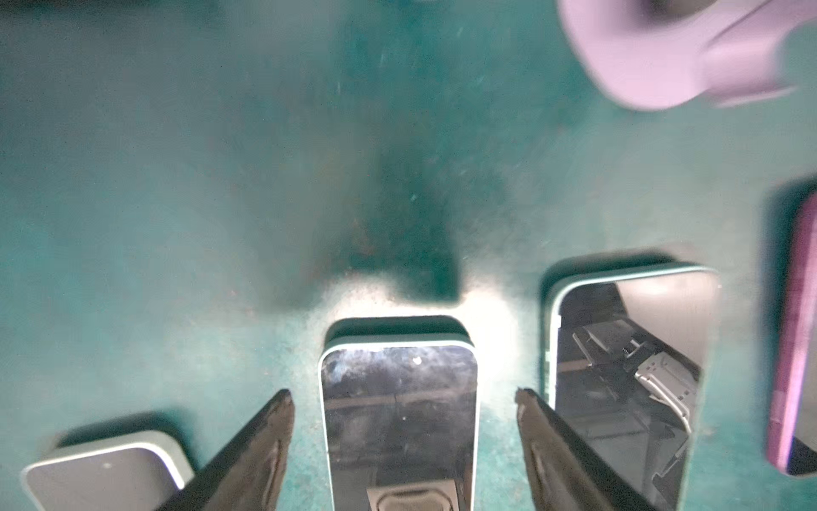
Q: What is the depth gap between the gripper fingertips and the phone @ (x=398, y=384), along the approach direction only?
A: About 29 mm.
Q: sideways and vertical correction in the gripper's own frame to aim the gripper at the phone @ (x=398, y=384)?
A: Left by 1 mm and down by 23 mm.
